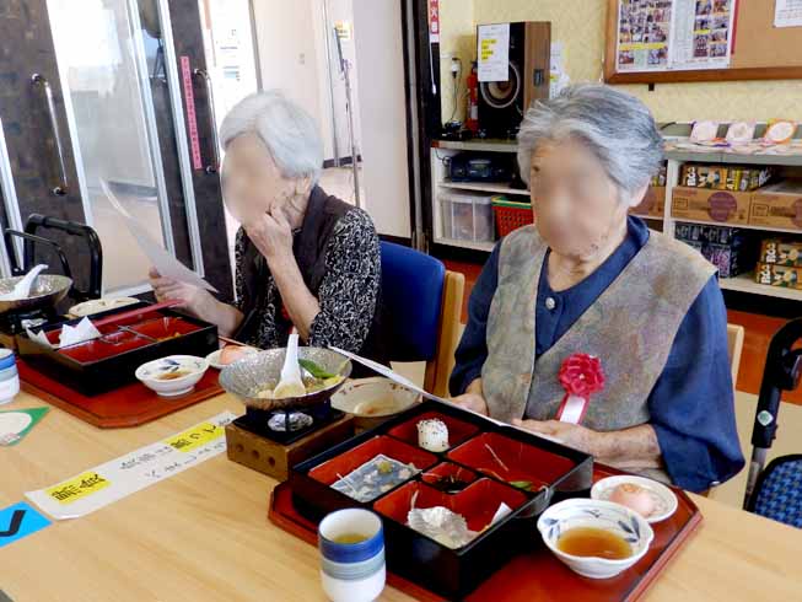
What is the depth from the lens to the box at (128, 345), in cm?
142.0
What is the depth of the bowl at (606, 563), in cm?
76.7
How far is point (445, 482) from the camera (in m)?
0.875
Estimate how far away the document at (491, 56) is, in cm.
420.0
